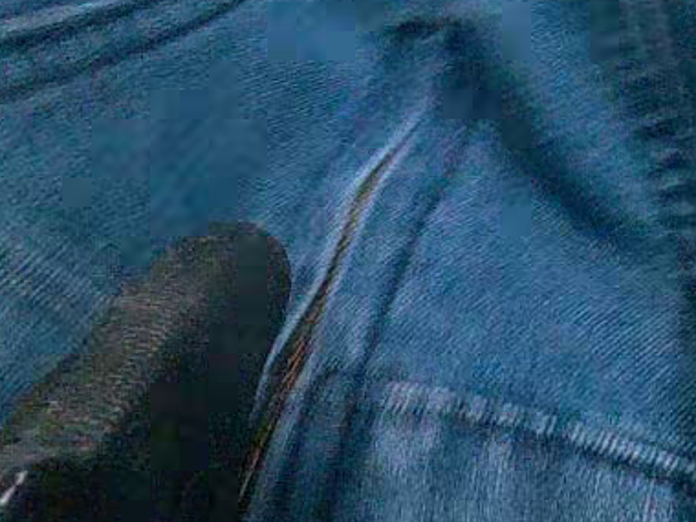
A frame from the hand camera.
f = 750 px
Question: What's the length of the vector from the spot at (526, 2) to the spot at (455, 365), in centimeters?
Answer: roughly 5.9 centimeters

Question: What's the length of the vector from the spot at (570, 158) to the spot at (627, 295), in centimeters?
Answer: roughly 2.3 centimeters

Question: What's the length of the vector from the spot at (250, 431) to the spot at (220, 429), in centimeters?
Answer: roughly 1.1 centimeters

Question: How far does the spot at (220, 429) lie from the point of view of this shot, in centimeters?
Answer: roughly 8.3 centimeters

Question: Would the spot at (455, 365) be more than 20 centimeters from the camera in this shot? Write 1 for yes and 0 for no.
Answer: 0

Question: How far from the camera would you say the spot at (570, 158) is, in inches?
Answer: roughly 4.4 inches

